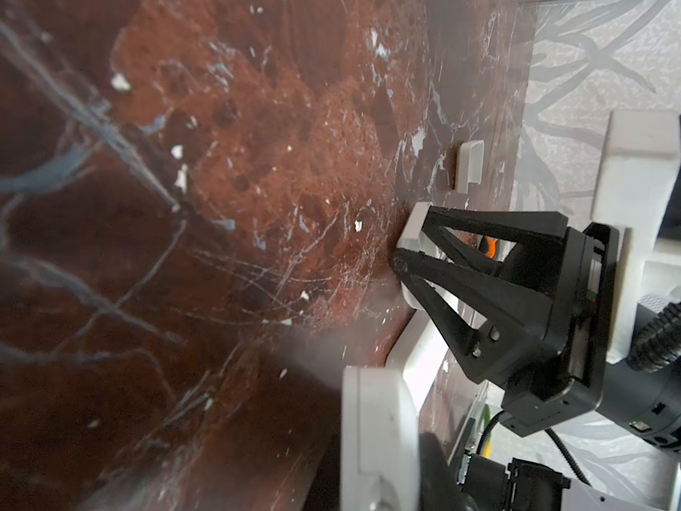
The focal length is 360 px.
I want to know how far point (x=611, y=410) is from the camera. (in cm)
Around 15.7 cm.

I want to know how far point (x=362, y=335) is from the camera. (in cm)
Around 18.1 cm.

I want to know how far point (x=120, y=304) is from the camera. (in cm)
Around 8.0 cm.

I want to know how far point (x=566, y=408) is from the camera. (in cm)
Around 14.0 cm.

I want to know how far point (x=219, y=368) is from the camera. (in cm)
Around 10.5 cm.

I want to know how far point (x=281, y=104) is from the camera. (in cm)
Around 10.9 cm.

